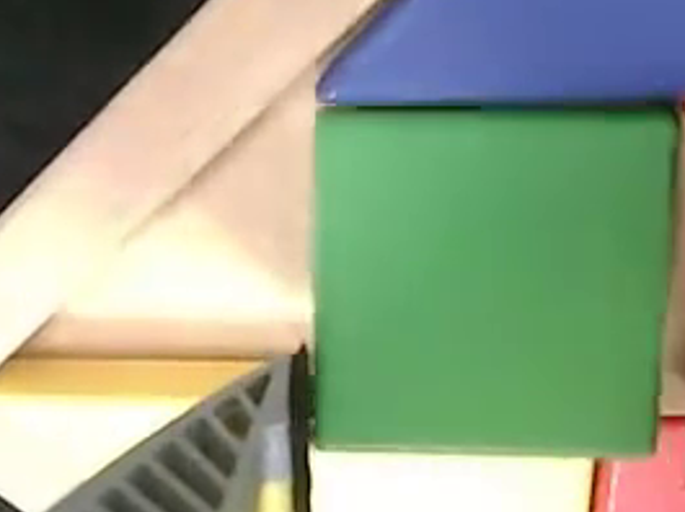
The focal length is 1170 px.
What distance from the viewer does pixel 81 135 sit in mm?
123

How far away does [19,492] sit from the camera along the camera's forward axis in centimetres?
14.4

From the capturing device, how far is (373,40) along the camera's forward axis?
0.12m

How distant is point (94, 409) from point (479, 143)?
55 mm

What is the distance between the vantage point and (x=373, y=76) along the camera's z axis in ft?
0.38

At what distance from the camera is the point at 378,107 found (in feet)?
0.39

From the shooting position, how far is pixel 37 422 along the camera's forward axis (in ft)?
0.46

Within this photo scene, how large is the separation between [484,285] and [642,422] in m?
0.02

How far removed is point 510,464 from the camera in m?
0.14

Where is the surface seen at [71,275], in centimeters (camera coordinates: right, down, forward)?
(-3.0, 0.2, 13.0)

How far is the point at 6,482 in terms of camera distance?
14.3cm

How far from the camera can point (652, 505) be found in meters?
0.14

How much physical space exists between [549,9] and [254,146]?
0.112ft

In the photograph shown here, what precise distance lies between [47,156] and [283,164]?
0.082ft

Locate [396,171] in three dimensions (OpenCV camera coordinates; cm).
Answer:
(0.6, -0.9, 11.9)

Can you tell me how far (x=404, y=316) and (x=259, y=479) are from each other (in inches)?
0.94

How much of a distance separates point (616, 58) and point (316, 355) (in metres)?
0.04

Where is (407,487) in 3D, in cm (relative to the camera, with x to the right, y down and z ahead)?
(0.8, 2.8, 14.2)
